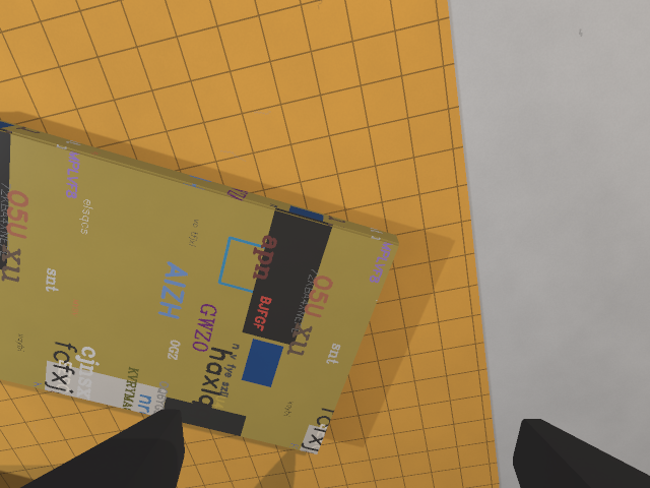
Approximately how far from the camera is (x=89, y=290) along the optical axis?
0.218 m

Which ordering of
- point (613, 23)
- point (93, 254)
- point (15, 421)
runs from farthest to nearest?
point (15, 421) → point (93, 254) → point (613, 23)

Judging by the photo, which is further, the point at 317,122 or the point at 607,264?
the point at 607,264

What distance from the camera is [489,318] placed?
23.5 centimetres

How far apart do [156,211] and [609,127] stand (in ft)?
0.683

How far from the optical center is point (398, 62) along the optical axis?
188 mm

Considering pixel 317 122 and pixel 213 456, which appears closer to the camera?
pixel 317 122

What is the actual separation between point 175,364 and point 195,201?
0.092 meters

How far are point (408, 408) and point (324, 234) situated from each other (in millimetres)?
124

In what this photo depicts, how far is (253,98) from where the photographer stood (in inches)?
7.67

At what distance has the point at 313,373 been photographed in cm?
23.5

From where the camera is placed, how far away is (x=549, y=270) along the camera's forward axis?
22.4 cm

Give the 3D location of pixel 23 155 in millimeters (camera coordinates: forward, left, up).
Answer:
(193, 132, 39)

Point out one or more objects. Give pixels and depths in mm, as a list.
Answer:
- book (178, 291): 218 mm

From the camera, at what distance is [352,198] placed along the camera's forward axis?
0.693ft

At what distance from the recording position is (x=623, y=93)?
192 millimetres

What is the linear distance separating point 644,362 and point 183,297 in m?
0.251

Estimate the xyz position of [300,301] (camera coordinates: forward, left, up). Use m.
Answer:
(0.219, 0.012, -0.028)
